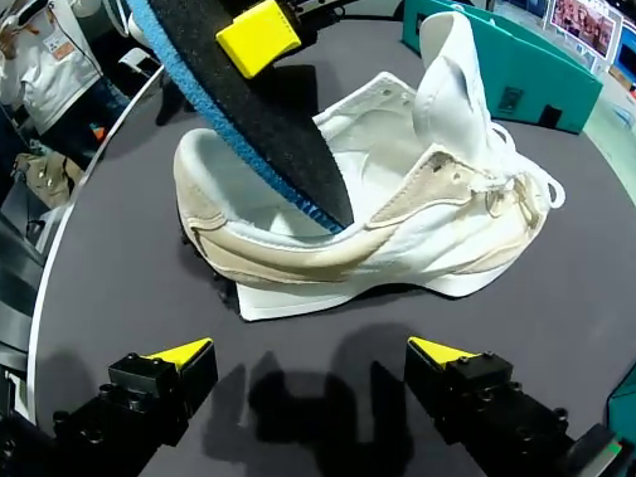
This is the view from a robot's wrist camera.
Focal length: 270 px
Input: the shoe at pixel 406,223 further from lens than the surface at 373,25
(a) No
(b) Yes
Output: a
Input: The surface at 265,262 vs the surface at 125,198, which is nearer the lens?
(a) the surface at 265,262
(b) the surface at 125,198
Output: a
Input: I'd like the distance from the camera to the surface at 197,381.
(a) 690 millimetres
(b) 87 millimetres
(c) 173 millimetres
(d) 346 millimetres
Output: b
Input: depth of the surface at 160,316
(a) 369 millimetres
(b) 1512 millimetres
(c) 747 millimetres
(d) 183 millimetres
Output: d
Input: Camera-to-surface at 174,101 range?
(a) 622 millimetres
(b) 385 millimetres
Output: b
